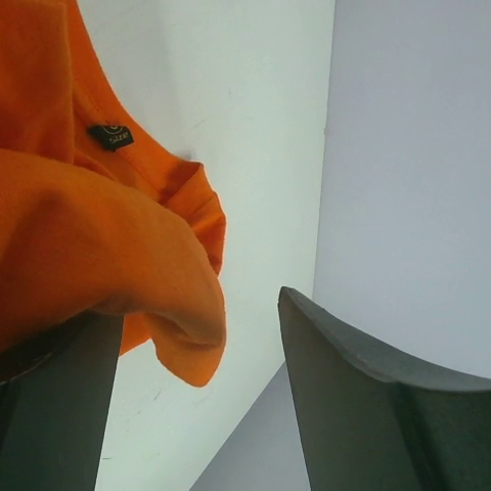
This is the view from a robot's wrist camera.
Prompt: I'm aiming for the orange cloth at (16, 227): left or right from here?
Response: Left.

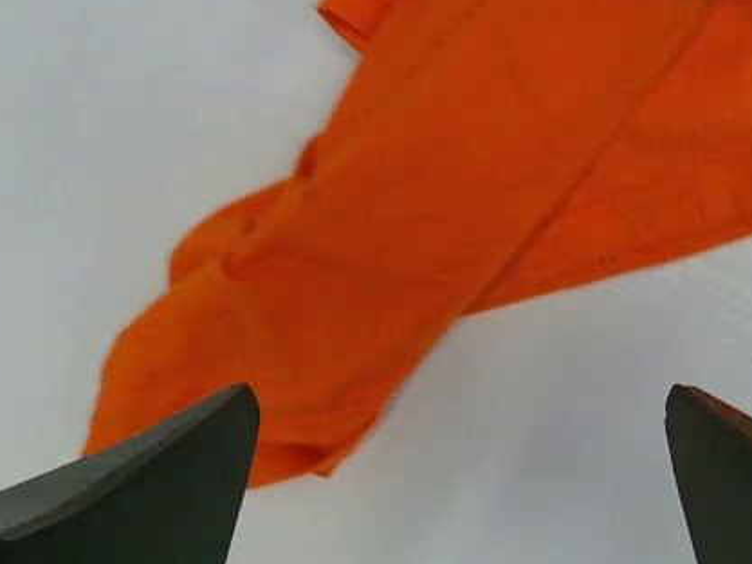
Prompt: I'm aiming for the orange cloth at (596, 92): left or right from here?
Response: Right.

